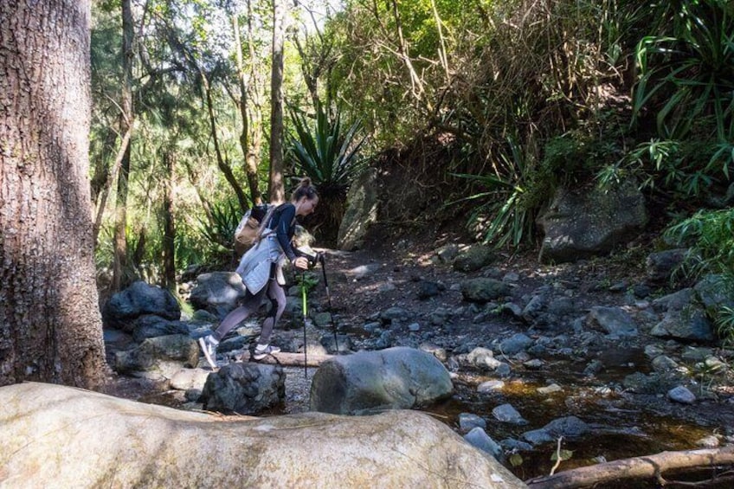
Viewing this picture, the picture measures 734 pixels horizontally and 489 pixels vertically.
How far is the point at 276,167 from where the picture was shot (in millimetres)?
8570

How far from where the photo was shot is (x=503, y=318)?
543 cm

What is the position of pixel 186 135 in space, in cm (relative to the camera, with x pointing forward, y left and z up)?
(1054, 359, 217)

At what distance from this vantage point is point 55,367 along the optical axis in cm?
263

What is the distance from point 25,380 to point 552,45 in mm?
7021

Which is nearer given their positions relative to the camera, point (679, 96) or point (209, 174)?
point (679, 96)

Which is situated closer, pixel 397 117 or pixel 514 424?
pixel 514 424

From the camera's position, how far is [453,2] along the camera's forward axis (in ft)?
27.8

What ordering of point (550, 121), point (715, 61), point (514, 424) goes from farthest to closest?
point (550, 121)
point (715, 61)
point (514, 424)

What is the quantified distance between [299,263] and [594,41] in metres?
5.22

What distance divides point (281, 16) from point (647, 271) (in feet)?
21.8

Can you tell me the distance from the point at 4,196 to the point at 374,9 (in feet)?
23.5

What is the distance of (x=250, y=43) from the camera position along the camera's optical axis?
10984 millimetres

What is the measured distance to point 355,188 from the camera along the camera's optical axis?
1030 cm

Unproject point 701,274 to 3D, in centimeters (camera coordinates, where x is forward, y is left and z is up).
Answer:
(439, -278, -25)

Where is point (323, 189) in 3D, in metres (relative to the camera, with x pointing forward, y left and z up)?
(11.02, 0.91, 1.14)

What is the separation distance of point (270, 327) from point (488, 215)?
4590 mm

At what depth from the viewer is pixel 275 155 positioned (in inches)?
338

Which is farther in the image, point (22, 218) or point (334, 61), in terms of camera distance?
point (334, 61)

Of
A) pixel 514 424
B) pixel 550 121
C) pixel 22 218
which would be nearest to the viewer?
pixel 22 218

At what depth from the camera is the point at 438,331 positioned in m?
5.49

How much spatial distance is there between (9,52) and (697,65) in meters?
6.57

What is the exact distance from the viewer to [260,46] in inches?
547
